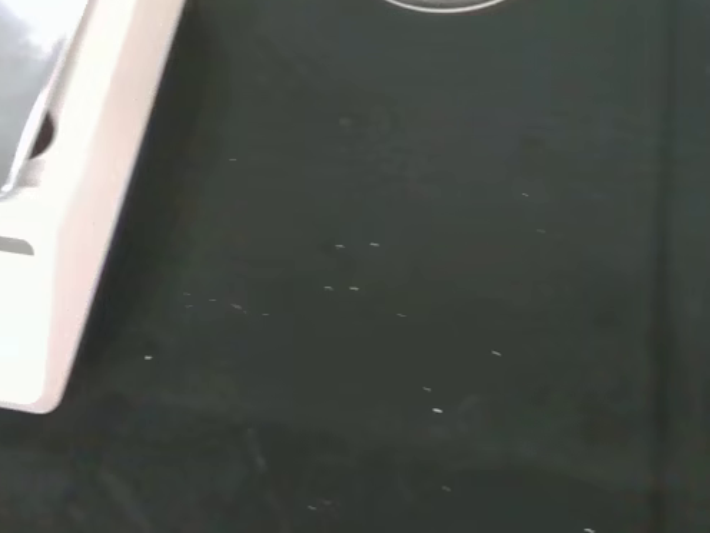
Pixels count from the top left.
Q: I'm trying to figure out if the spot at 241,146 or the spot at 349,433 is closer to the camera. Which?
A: The spot at 349,433.
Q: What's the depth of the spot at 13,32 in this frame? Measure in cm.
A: Approx. 36.6 cm.
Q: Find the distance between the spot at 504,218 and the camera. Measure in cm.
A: Approx. 39.7 cm.
